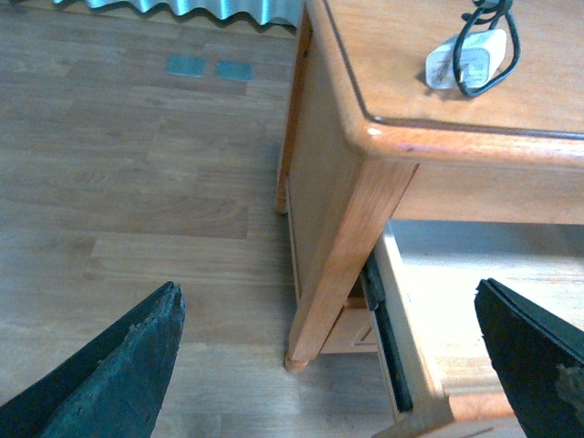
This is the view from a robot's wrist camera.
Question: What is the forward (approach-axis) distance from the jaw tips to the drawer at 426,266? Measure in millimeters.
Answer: 248

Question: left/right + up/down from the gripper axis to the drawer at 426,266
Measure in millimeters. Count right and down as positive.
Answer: (140, 177)

